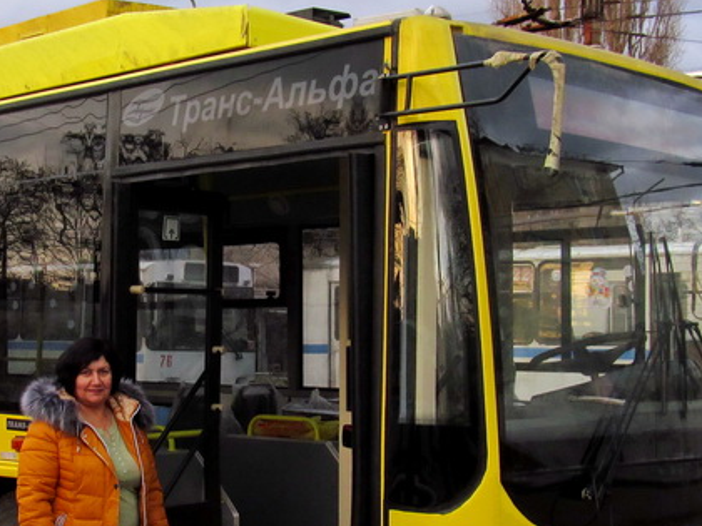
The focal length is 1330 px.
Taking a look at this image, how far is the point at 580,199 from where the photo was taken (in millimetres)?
5171

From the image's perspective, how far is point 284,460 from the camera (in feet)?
23.5

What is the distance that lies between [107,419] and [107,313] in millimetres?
766

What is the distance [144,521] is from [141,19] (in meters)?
2.26

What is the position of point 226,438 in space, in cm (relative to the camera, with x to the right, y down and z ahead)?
(-67, 95, 714)

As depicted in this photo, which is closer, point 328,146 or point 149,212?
point 328,146

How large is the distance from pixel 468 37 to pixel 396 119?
1.39ft

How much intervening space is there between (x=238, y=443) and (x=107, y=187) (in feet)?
6.37

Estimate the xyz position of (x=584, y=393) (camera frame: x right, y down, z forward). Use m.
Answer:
(0.84, 0.48, 4.98)

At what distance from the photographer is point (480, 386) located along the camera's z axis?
4.60 meters

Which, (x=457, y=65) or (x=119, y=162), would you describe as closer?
(x=457, y=65)

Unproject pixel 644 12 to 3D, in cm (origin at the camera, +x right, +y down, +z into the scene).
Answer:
(505, -436, 2435)

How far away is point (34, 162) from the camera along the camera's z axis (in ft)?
20.5

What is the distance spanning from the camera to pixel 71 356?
5018 mm

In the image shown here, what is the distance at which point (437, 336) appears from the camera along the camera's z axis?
4631 mm

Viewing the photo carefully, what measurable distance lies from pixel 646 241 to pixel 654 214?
0.14m

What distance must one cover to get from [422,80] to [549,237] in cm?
74

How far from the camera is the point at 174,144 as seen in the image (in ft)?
18.5

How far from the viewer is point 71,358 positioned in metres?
5.02

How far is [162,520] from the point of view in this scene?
523 centimetres

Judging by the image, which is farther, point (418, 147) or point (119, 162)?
point (119, 162)
